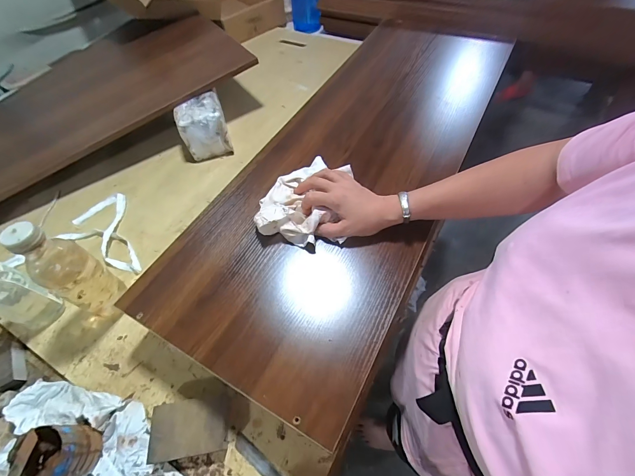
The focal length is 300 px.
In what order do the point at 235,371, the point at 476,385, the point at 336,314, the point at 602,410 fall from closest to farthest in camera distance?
the point at 602,410, the point at 476,385, the point at 235,371, the point at 336,314

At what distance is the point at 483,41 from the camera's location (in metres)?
0.787

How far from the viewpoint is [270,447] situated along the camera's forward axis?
0.402 meters

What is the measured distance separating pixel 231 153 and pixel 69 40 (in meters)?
0.861

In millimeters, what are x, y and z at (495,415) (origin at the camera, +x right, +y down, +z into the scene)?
(130, 130, 213)

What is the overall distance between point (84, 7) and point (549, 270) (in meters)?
1.490

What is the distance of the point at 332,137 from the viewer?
0.599 meters

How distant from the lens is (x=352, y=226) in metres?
0.436

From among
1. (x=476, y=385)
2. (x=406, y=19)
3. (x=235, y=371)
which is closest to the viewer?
(x=476, y=385)

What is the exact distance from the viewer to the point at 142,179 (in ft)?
2.340

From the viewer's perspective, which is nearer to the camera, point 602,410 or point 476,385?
point 602,410

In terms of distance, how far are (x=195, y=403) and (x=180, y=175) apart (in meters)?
0.510

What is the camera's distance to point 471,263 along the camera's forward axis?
4.165ft

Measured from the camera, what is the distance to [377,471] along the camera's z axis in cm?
105.7

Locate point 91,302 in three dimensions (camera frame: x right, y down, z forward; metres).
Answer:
(-0.358, 0.103, 0.471)

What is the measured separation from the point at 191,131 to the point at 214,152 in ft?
0.243

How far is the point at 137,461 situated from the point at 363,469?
0.944 metres

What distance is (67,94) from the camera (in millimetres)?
827

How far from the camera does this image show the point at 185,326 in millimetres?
396

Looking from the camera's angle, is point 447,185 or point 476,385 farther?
point 447,185

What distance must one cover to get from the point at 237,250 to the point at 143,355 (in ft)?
0.776

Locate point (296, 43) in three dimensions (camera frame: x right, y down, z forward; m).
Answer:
(-0.072, -0.666, 1.049)

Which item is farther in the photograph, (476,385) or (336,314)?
(336,314)
